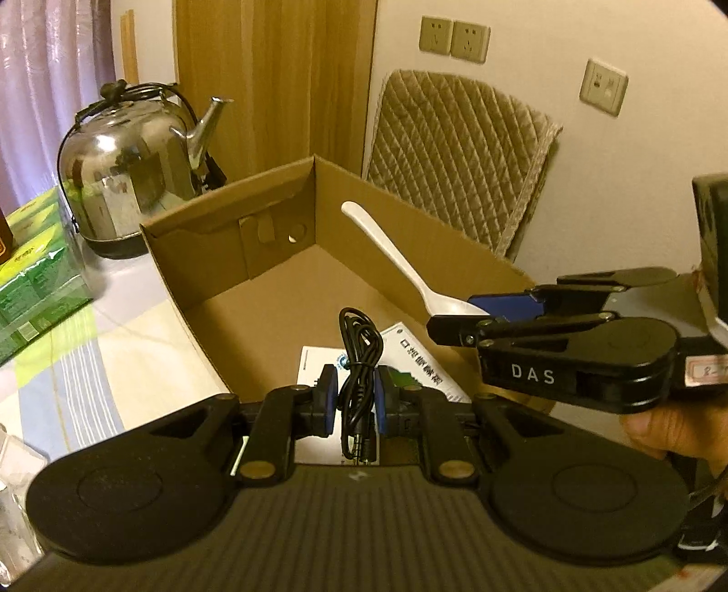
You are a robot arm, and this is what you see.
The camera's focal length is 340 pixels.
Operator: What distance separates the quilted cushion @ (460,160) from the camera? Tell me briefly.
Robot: Approximately 0.655m.
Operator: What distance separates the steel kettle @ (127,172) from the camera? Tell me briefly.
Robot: Approximately 0.366m.
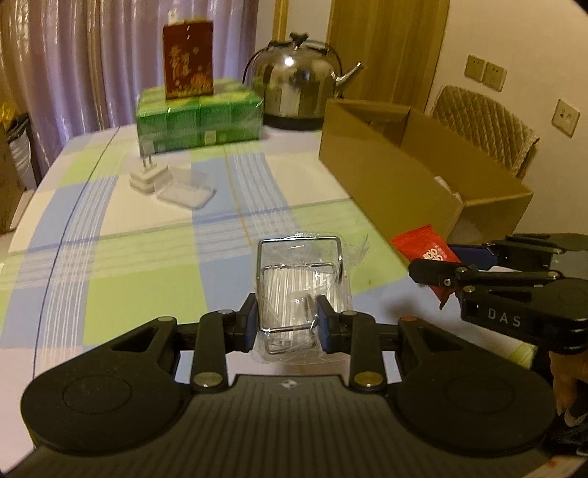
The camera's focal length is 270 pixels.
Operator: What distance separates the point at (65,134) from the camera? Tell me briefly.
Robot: Approximately 1.072m.
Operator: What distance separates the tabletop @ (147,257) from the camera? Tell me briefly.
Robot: Approximately 0.313m.
